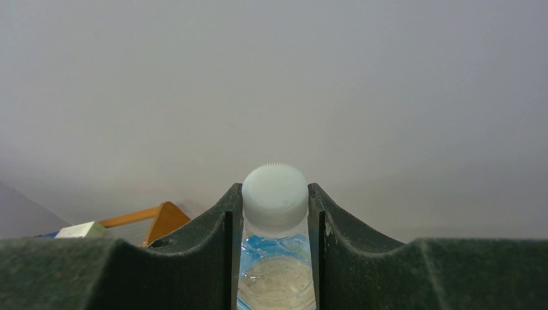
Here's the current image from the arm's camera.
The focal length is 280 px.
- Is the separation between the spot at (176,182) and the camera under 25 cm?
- no
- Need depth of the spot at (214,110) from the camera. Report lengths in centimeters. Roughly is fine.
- Somewhere near 38 cm.
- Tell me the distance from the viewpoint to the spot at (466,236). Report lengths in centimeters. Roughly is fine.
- It's 50 cm away.
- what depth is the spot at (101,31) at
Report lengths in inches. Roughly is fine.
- 13 in, roughly.
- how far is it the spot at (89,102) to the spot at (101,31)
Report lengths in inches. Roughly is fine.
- roughly 5 in
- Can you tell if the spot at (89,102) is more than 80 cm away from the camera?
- no
